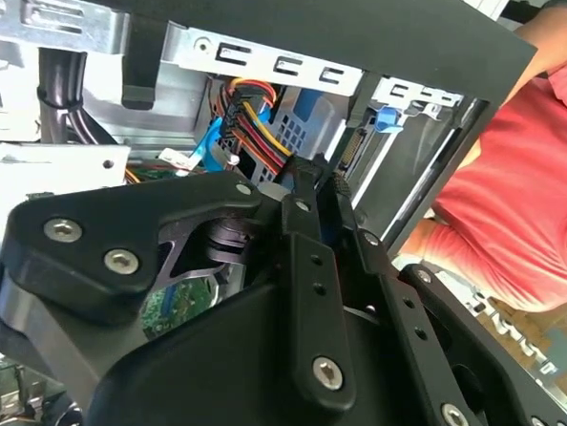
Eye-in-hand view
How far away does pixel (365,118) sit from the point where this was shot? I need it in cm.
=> 20.2
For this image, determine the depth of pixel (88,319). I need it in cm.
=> 6.6
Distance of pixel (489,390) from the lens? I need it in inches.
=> 3.4
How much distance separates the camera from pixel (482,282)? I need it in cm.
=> 82.6
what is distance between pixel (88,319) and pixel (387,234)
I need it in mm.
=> 239
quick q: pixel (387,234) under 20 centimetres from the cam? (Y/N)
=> N
